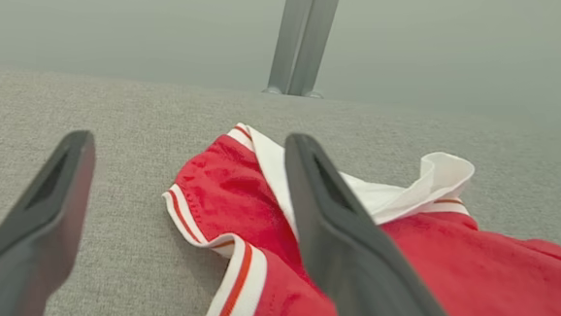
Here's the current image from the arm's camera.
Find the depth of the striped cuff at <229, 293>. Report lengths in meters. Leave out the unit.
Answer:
0.187
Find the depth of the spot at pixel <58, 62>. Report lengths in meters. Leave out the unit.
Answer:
0.685
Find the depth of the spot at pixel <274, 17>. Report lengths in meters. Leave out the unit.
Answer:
0.716
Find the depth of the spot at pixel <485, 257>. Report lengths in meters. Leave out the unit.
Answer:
0.274
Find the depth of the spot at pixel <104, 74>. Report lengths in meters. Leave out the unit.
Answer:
0.710
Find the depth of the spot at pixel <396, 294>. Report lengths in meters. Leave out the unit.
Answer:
0.075
